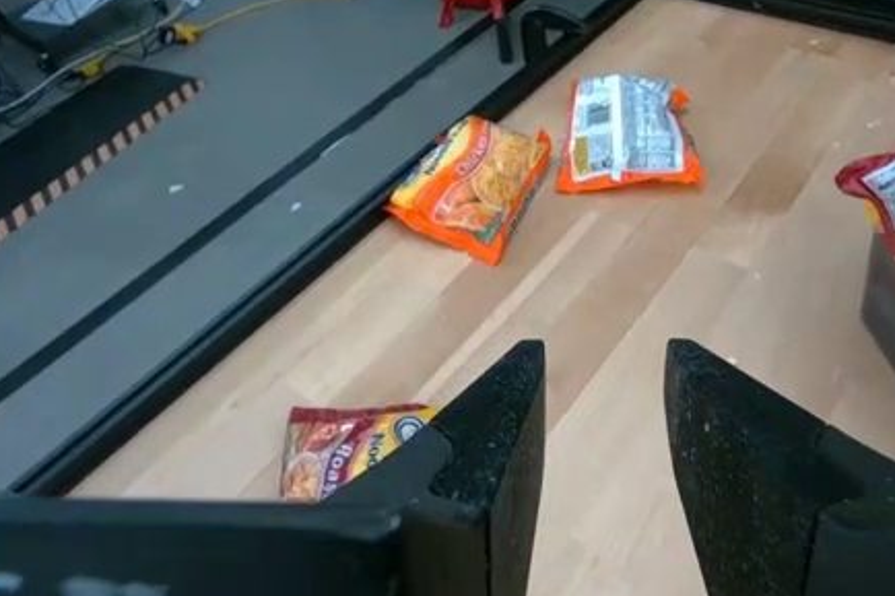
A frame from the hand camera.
Question: From this photo, how wide is the orange packet @ (462, 196)?
A) 9 cm
B) 4 cm
C) 6 cm
D) 15 cm
Answer: A) 9 cm

Question: How far is the orange packet @ (462, 196) from me, looking through this camera?
A) 55 cm
B) 112 cm
C) 465 cm
D) 228 cm
Answer: A) 55 cm

